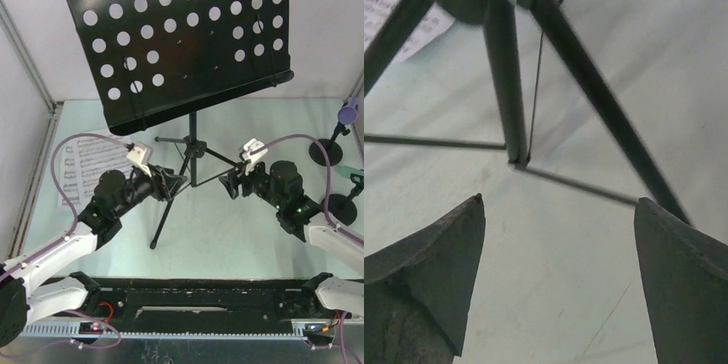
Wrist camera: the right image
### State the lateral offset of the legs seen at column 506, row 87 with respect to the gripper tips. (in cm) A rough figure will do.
3cm left

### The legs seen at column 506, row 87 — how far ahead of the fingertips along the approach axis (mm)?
~102mm

